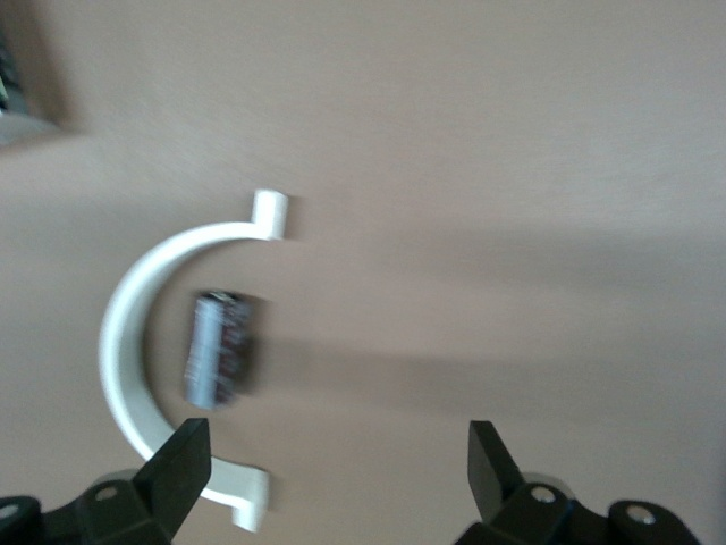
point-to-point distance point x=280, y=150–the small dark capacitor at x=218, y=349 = 114 mm
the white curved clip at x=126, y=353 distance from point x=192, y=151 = 123 mm
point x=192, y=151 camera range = 248 mm
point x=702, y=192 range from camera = 241 mm
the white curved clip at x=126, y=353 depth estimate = 254 mm
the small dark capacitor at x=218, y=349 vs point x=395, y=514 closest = The small dark capacitor at x=218, y=349
